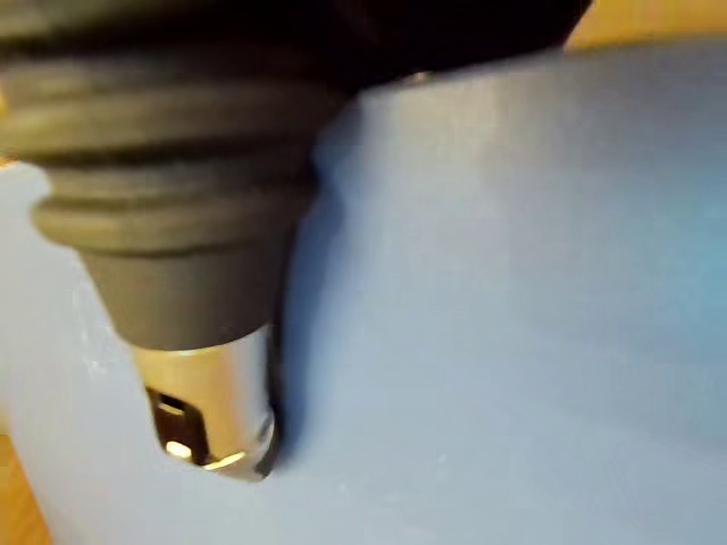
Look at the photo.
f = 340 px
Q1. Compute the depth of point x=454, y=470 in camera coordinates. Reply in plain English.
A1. From where the picture was taken, point x=454, y=470 is about 14 centimetres away.

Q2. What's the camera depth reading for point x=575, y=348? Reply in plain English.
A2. The camera depth at point x=575, y=348 is 11 centimetres.

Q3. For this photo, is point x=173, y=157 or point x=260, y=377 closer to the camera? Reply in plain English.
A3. Depth-wise, of point x=173, y=157 and point x=260, y=377, the nearer is point x=173, y=157.

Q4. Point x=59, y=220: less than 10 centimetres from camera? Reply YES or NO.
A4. YES

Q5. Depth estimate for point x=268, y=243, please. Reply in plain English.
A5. The z-distance from the camera to point x=268, y=243 is 8 centimetres.

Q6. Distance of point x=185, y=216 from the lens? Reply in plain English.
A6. The camera depth at point x=185, y=216 is 6 centimetres.

